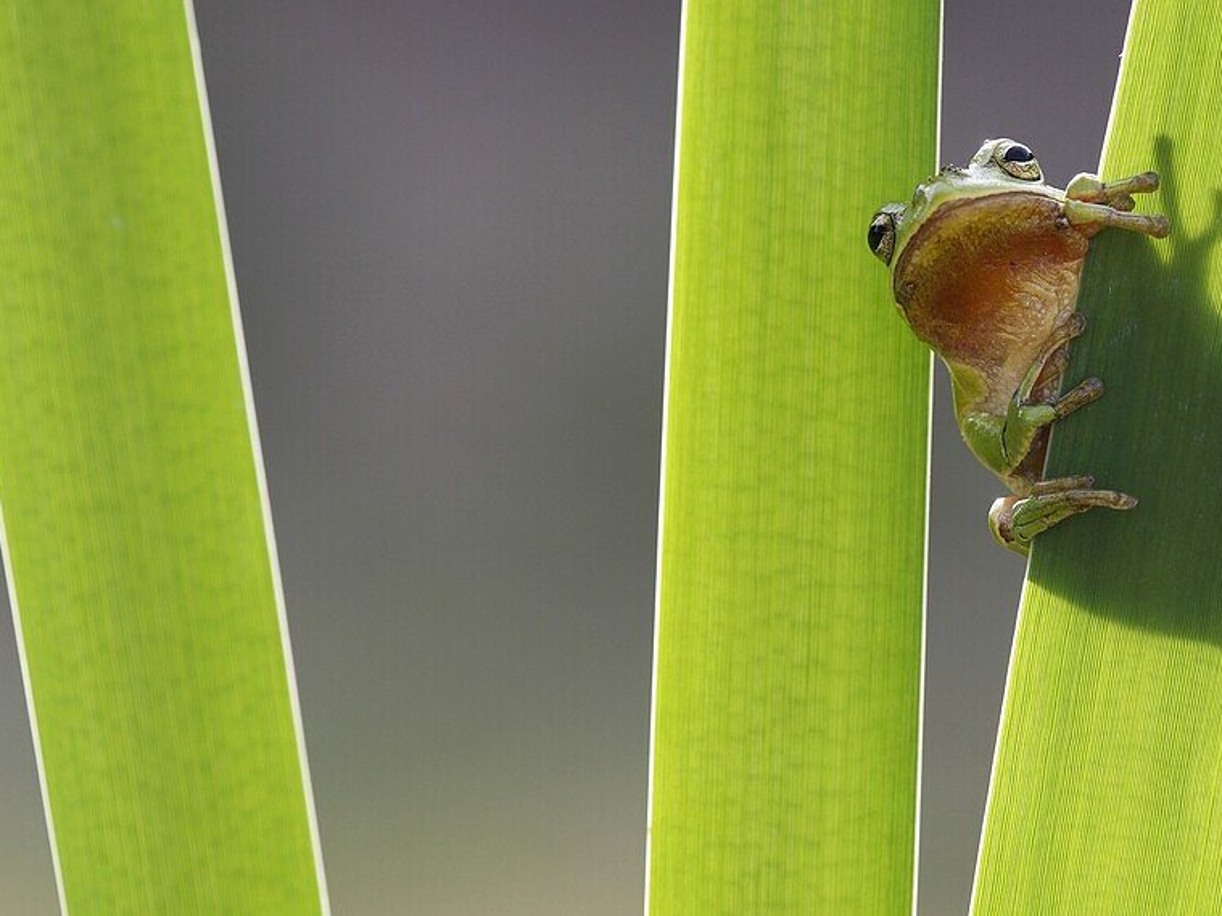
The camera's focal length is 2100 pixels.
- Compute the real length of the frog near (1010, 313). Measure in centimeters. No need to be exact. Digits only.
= 4
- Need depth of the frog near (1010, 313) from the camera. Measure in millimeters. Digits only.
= 192
